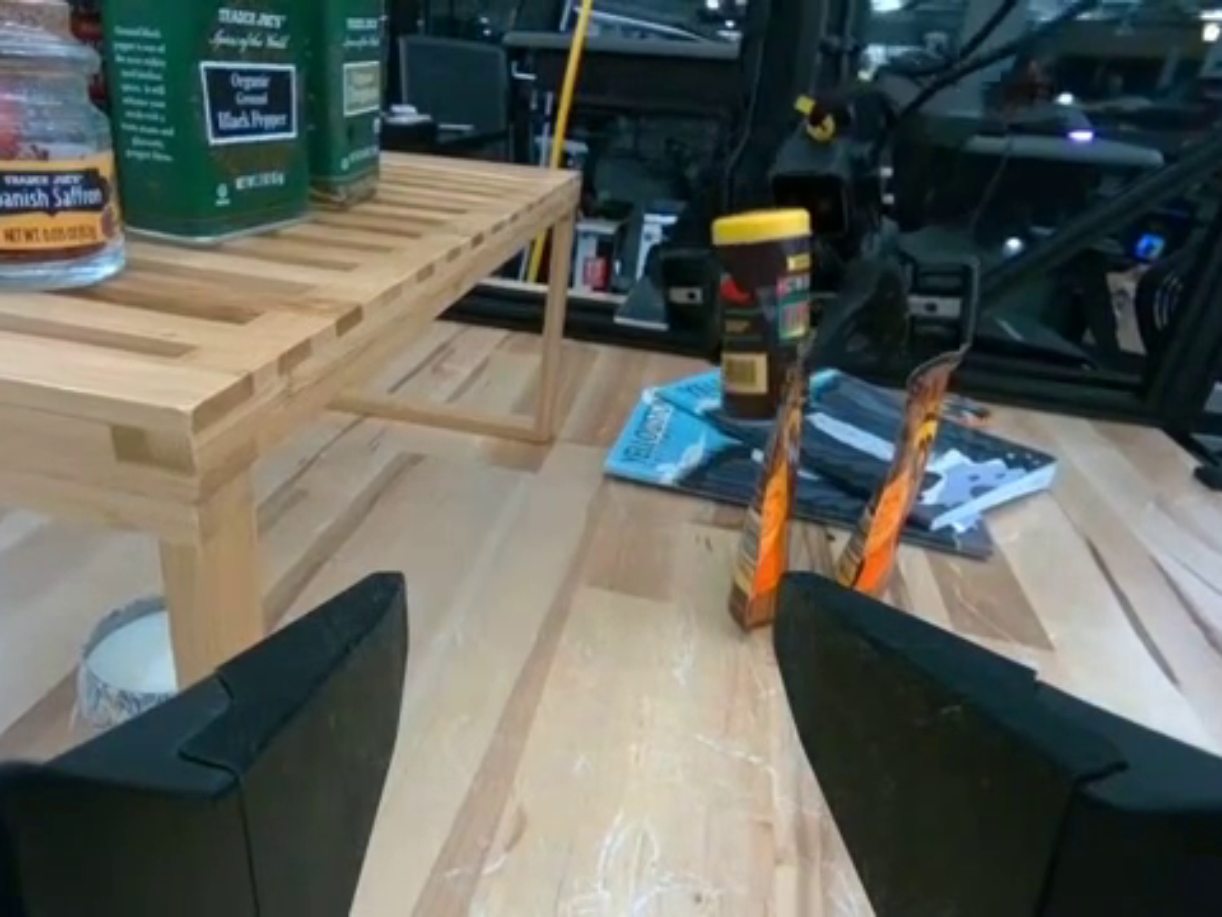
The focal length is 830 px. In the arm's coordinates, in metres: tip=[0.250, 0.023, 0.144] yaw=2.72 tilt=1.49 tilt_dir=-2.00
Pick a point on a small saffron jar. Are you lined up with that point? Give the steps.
Small saffron jar: at (14, 154)
Where the gripper would land if lowered straight down: below the picture
Error right in the picture ≈ -0.118 m
Error up in the picture ≈ 0.094 m
Picture right, in the arm's axes = (cos(yaw), sin(yaw)) = (cos(2.72), sin(2.72)) = (-0.912, 0.409)
Picture up, in the arm's axes = (-sin(yaw), cos(yaw)) = (-0.409, -0.912)
Move = error right * picture right + error up * picture up = -0.118 * (-0.912, 0.409) + 0.094 * (-0.409, -0.912) = (0.069, -0.134) m
Target = tip + move = (0.250, 0.023) + (0.069, -0.134) = (0.319, -0.111) m
Length of the move = sqrt(0.069^2 + (-0.134)^2) = 0.151 m
Lined up (within 0.02 m)? 0.151 >= 0.02, so no
